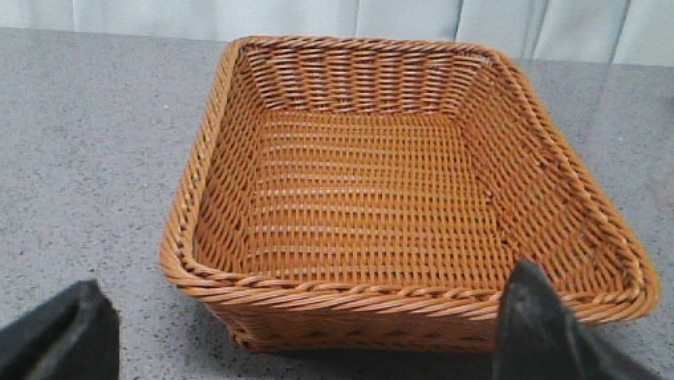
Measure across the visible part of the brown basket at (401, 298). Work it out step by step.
Real size ≈ 24.3 cm
Edges: (177, 192), (606, 195)
Size in pixels = √((606 - 177)² + (195 - 192)²) = 429 px
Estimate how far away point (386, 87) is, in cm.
57.3
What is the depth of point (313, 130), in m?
0.544
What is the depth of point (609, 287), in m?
0.332
